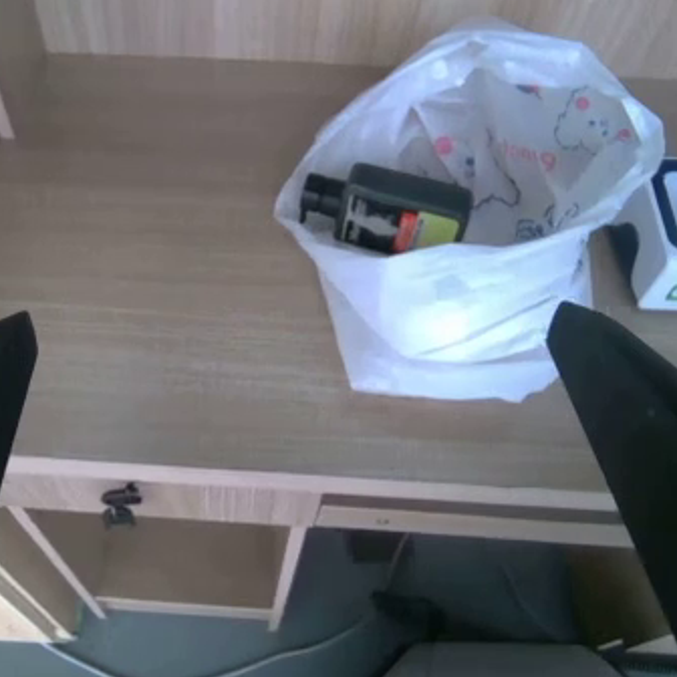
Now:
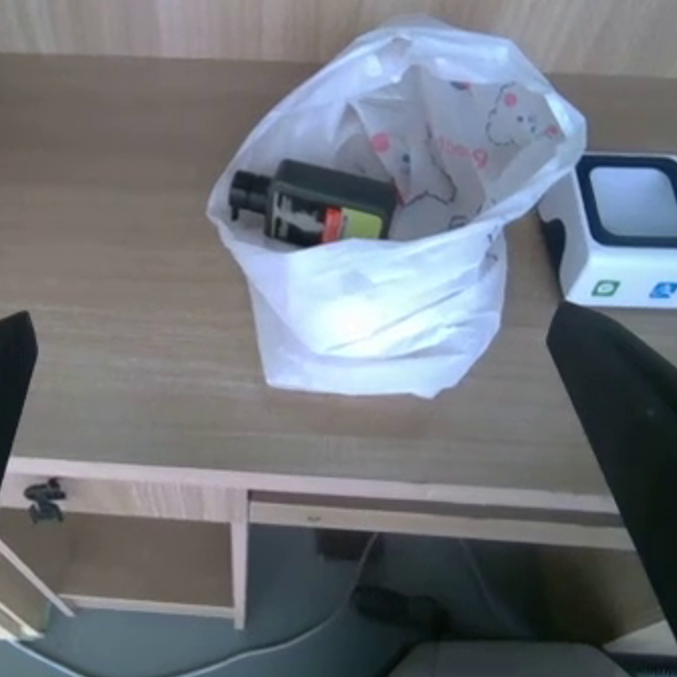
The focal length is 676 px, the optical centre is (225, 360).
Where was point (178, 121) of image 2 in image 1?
[235, 123]
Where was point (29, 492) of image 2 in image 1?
[106, 497]
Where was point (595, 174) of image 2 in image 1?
[669, 178]
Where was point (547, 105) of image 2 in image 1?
[622, 109]
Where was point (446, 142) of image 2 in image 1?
[510, 145]
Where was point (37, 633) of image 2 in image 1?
[70, 636]
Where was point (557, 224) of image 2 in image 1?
[627, 228]
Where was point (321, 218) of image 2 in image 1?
[396, 222]
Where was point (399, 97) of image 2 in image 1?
[461, 100]
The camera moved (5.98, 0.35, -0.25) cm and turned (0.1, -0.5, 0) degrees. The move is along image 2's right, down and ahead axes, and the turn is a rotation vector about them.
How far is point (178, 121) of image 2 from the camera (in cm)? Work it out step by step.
In image 1: (235, 123)
Lens distortion: small
With the camera's turn undone = (235, 123) rotated by (-0.1, 0.5, 0) degrees = (241, 124)
Parallax in x = 241 − 178 = 63 px
Pixels from centre = 241 − 225 = 16 px
Depth = (focal length × move right − pixels from centre × move ahead) ÷ parallax = (676 × 5.98 − 16 × (-0.25)) ÷ 63 = (4042.48 − (-4)) ÷ 63 = 4046.48 ÷ 63 = 64.2 cm
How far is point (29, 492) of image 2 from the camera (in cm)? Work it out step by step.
In image 1: (106, 497)
Lens distortion: small
With the camera's turn undone = (106, 497) rotated by (-0.1, 0.5, 0) degrees = (112, 498)
Parallax in x = 112 − 29 = 83 px
Pixels from centre = 112 − 225 = -113 px
Depth = (focal length × move right − pixels from centre × move ahead) ÷ parallax = (676 × 5.98 − (-113) × (-0.25)) ÷ 83 = (4042.48 − 28.25) ÷ 83 = 4014.23 ÷ 83 = 48.4 cm
